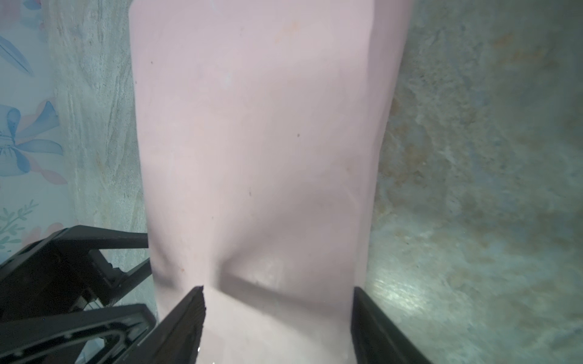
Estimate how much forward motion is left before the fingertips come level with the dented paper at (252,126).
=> 0.019 metres
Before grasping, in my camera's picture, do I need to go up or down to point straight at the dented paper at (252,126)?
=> Up
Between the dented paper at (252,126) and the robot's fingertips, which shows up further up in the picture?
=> The dented paper at (252,126)
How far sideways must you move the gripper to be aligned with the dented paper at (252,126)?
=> 0.008 metres to the left
